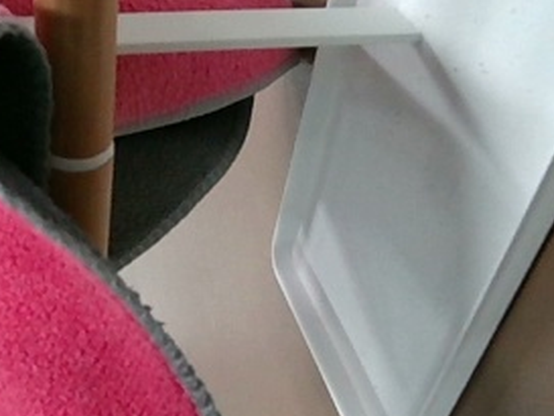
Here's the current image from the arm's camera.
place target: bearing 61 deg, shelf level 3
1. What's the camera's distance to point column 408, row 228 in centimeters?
approximately 22.7 centimeters
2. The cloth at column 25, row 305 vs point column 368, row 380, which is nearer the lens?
the cloth at column 25, row 305
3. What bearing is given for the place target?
61 deg
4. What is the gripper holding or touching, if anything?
No gripper fingers can be made out in this view, so nothing can be seen being held.
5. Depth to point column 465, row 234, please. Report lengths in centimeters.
approximately 20.1 centimeters
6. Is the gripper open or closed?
Can't tell; the gripper isn't clearly visible.
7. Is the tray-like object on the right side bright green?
No, it is white.
